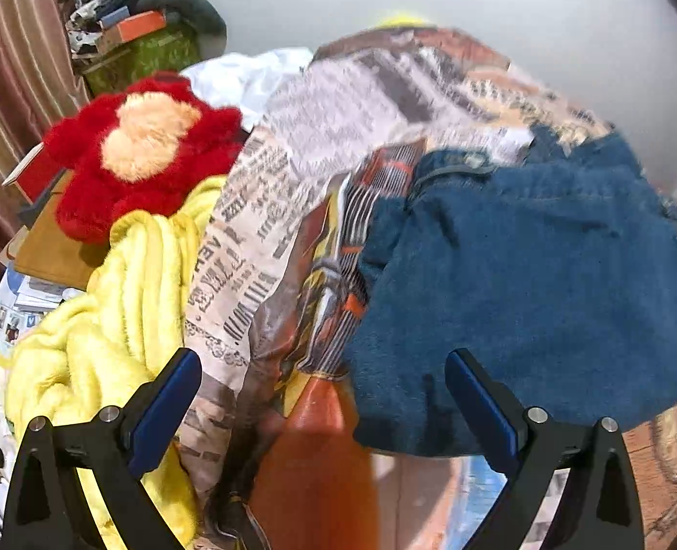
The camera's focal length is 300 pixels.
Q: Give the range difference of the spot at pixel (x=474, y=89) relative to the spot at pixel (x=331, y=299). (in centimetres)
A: 16.6 cm
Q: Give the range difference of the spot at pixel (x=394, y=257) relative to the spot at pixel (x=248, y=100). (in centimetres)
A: -20.4 cm
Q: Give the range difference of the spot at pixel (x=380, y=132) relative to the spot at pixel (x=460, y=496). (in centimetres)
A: 18.9 cm
